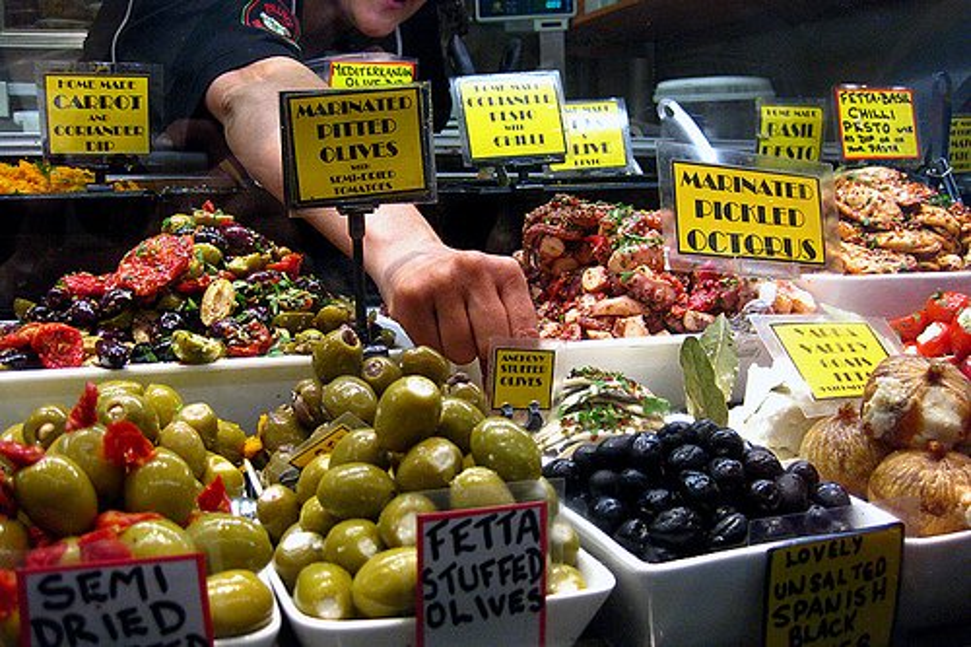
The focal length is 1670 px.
> How far should the jaws open to grab the semi-dried tomato at 154,263? Give it in inches.
around 1.5 inches
> Give me a length estimate for the semi-dried tomato at 154,263. Give it in inches.
around 2.5 inches
> Next: overall length of the price label card at 117,603. Give it in inches.
around 3.5 inches
> Is it the price label card at 117,603 or the semi-dried tomato at 154,263 that's closer to the camera?
the price label card
